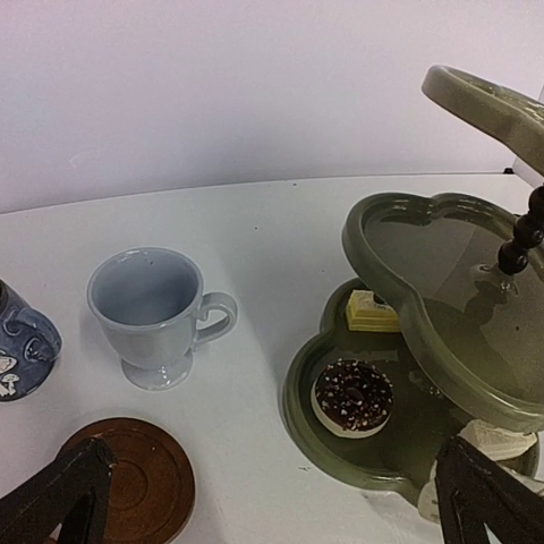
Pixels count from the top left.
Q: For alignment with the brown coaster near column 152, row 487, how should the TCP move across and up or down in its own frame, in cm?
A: left 9 cm, down 16 cm
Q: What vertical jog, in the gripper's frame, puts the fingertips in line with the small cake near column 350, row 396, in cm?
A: down 13 cm
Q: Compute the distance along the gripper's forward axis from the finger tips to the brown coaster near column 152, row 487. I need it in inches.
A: approx. 3 in
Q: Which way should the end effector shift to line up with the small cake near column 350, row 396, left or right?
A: right
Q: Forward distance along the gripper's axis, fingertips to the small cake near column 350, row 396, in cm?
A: approx. 16 cm
